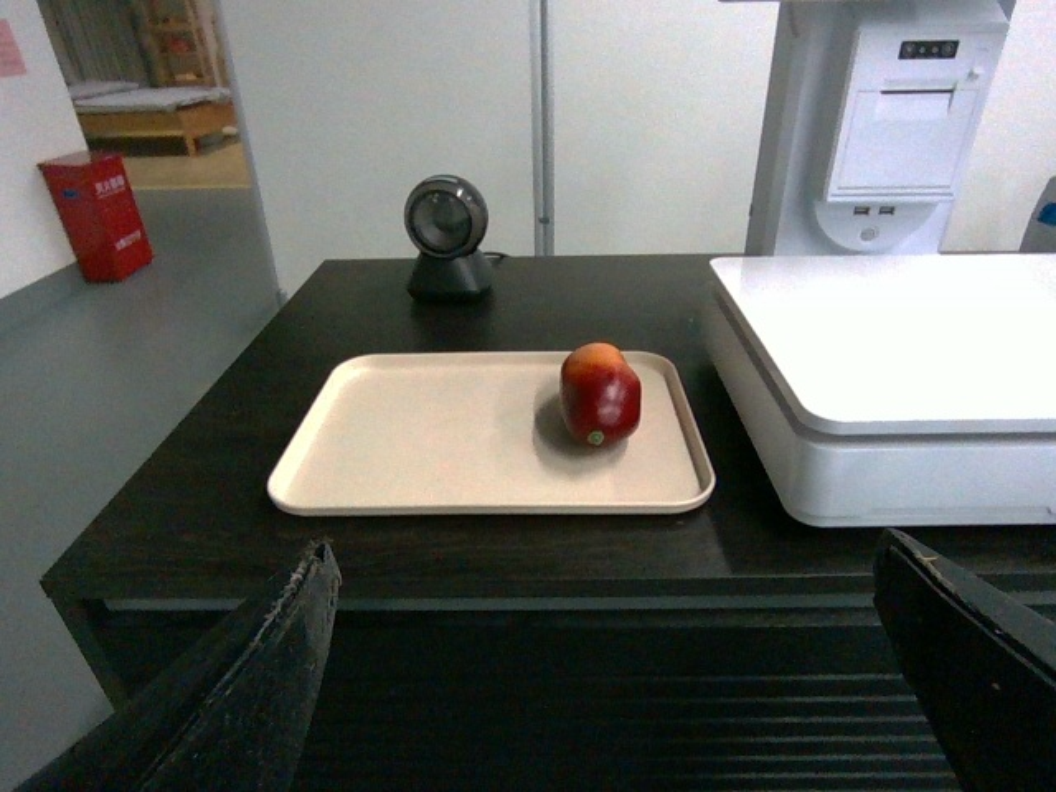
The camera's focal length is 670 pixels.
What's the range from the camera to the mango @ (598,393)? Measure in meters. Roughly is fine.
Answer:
approx. 0.47 meters
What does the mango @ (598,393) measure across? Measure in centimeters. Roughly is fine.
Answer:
approx. 6 centimeters
